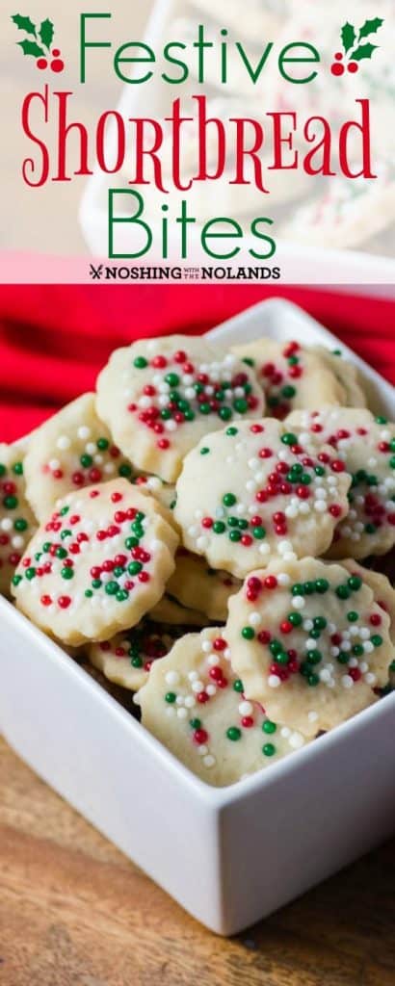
### At what distance from the camera does the cookie with sprinkles at (258, 497) appear in mm?
455 millimetres

### I'm curious how wide the cookie with sprinkles at (258, 497) is. Use mm.
38 millimetres

